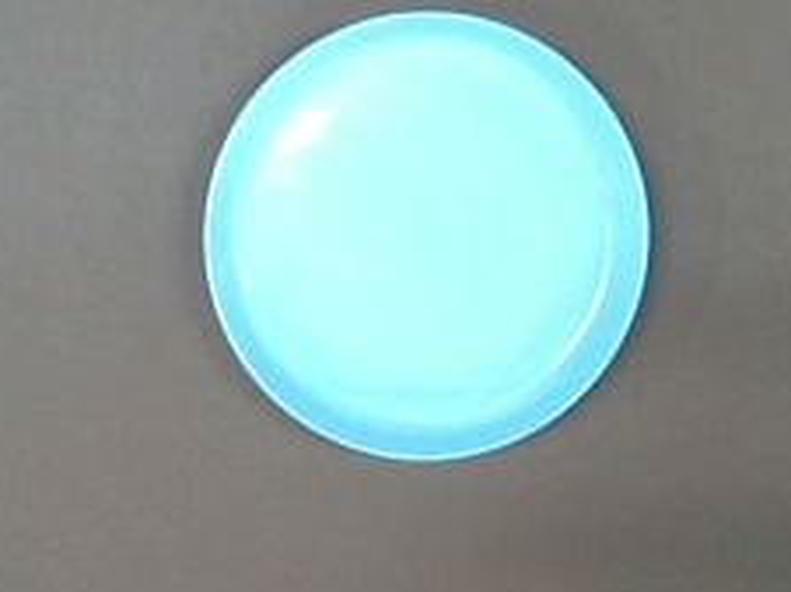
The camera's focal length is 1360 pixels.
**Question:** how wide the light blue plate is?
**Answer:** about 186 mm

